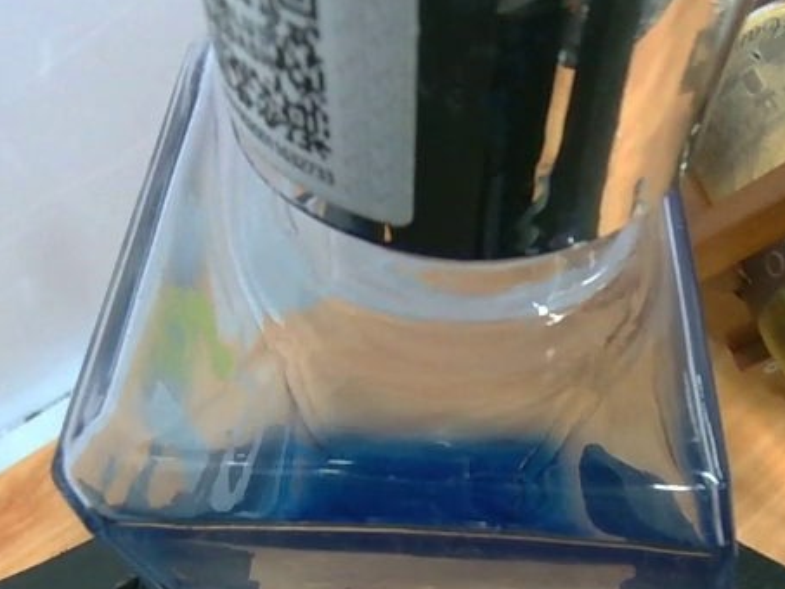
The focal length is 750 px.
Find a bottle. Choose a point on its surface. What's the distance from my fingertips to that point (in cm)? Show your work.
Where the fingertips would meet: pixel (437, 471), depth ~ 14.9 cm
Bottle: pixel (389, 453), depth ~ 7.0 cm
Ahead = object depth - fingertip depth = 7.0 - 14.9 = -7.9 cm
Right of the fingertips ~ -0.4 cm
Down from the fingertips ~ -1.2 cm
Distance = sqrt(ahead**2 + right**2 + down**2) = sqrt((-7.9)**2 + (-0.4)**2 + (-1.2)**2) = 8.0 cm
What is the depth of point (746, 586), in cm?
8.5
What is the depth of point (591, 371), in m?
0.08
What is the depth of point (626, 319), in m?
0.08
